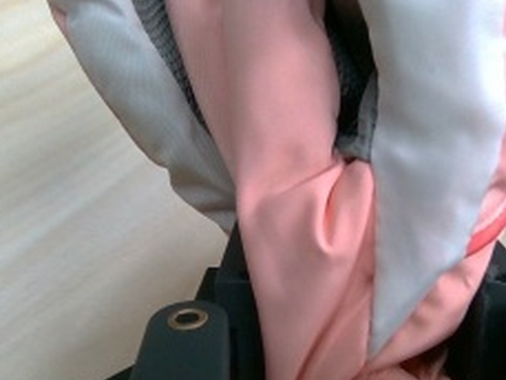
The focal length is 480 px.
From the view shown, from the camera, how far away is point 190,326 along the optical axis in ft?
0.231

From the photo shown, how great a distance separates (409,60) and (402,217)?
22mm

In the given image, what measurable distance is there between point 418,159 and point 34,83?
0.233m

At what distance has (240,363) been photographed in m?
0.079

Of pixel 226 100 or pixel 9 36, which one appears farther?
pixel 9 36

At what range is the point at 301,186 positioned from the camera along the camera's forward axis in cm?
7.3

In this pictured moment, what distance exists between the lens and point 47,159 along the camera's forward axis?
23.2 cm

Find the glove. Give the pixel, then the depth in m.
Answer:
(330, 221), 0.072 m

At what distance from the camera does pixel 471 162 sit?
0.211ft

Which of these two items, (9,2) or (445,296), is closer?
(445,296)

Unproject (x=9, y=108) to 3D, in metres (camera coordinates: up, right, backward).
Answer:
(0.037, -0.113, -0.241)

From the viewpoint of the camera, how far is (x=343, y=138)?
0.258 feet

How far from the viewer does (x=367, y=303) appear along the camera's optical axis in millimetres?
72

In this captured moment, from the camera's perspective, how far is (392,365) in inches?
2.91

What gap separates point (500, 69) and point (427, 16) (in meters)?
0.013

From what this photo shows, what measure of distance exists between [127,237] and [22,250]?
41mm

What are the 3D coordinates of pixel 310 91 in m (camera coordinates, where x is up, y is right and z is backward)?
(0.015, 0.009, -0.074)
